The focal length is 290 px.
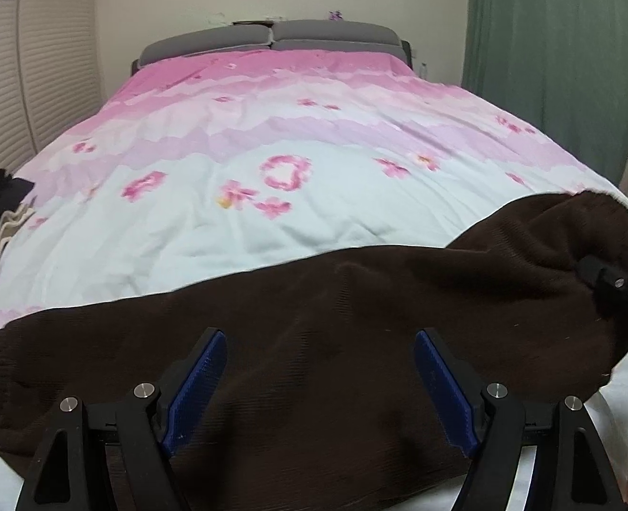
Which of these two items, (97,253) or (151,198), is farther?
(151,198)

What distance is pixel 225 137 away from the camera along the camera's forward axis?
47.3 centimetres

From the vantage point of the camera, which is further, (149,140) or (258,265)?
(149,140)

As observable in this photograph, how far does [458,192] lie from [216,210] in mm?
316

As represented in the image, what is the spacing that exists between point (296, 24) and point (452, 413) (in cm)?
216.2

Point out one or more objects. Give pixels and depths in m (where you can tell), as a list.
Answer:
- green curtain (552, 26)
- grey headboard (272, 38): 1.507 m

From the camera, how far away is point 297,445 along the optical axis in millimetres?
113

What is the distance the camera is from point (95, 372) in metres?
0.14

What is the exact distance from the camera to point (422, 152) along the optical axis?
45.8 centimetres

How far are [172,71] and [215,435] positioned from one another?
1.57 metres

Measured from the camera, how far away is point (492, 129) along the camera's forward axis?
552mm

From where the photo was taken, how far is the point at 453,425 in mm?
63

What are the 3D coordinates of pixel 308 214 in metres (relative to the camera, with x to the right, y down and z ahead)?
(-0.006, -0.044, 0.313)

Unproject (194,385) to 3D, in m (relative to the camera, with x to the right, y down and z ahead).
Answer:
(-0.036, 0.038, 0.075)

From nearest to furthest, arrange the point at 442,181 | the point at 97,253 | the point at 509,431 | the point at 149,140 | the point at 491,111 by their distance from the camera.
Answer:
the point at 509,431
the point at 97,253
the point at 442,181
the point at 149,140
the point at 491,111

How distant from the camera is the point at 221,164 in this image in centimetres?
39.2

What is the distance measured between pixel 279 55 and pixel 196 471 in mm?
1613

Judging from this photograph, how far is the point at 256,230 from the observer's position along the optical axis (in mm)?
302
